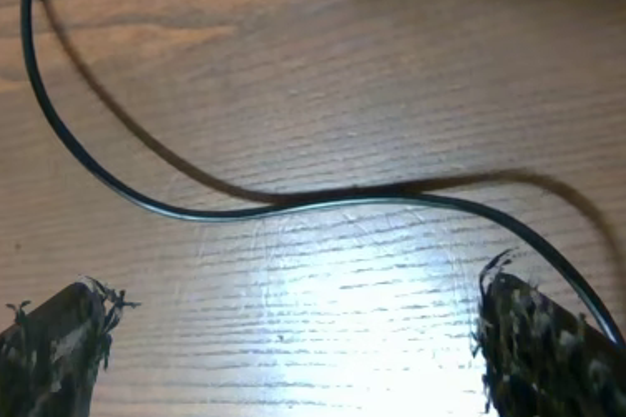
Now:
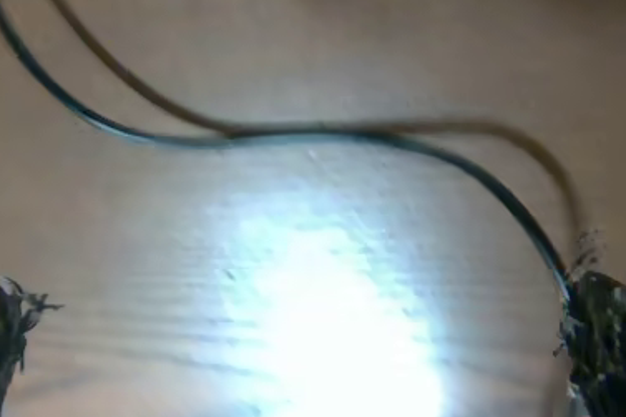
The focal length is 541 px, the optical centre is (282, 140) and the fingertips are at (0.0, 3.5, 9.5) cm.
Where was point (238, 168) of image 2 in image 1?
[279, 235]
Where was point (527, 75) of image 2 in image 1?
[552, 124]
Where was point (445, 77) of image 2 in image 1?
[473, 131]
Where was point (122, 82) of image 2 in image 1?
[166, 164]
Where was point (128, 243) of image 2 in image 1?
[184, 313]
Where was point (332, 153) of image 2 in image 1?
[369, 214]
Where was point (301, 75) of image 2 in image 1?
[334, 143]
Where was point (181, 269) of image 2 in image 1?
[236, 335]
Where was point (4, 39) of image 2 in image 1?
[53, 130]
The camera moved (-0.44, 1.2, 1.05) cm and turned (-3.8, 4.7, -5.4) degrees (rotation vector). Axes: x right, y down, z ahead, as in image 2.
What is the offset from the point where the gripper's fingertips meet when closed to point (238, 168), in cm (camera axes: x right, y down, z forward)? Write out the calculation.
Match in image 1: (279, 235)
Lens distortion: small
With the camera's turn undone = (279, 235) rotated by (3.8, -4.7, 5.4) degrees = (228, 196)
Shift in y = 196 - 168 = 28 px
Pixels from centre = 196 - 140 = 56 px
Depth = (focal length * move down - pixels from centre * move ahead) / shift = (541 * 1.2 - 56 * 1.05) / 28 = (649.2 - 58.8) / 28 = 590.4 / 28 = 21.1 cm
Right of the camera = (x - centre x) * depth / focal length = (238 - 282) * 21.1 / 541 = -1.7 cm
Down from the camera = (y - centre y) * depth / focal length = (168 - 140) * 21.1 / 541 = 1.1 cm
From the fingertips = (right, down, depth) - fingertips = (-1.7, 1.1, 21.1) - (0.0, 3.5, 9.5) = (-1.7, -2.4, 11.6) cm
Between the fingers? no
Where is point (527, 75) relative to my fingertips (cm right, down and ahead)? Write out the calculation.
Match in image 1: (552, 124)
Lens distortion: small
With the camera's turn undone = (552, 124) rotated by (3.8, -4.7, 5.4) degrees = (501, 112)
Shift in y = 112 - 75 = 37 px
Pixels from centre = 112 - 140 = -28 px
Depth = (focal length * move down - pixels from centre * move ahead) / shift = (541 * 1.2 - (-28) * 1.05) / 37 = (649.2 - (-29.4)) / 37 = 678.6 / 37 = 18.3 cm
Right of the camera = (x - centre x) * depth / focal length = (527 - 282) * 18.3 / 541 = 8.3 cm
Down from the camera = (y - centre y) * depth / focal length = (75 - 140) * 18.3 / 541 = -2.2 cm
From the fingertips = (right, down, depth) - fingertips = (8.3, -2.2, 18.3) - (0.0, 3.5, 9.5) = (8.3, -5.7, 8.8) cm
Between the fingers? no
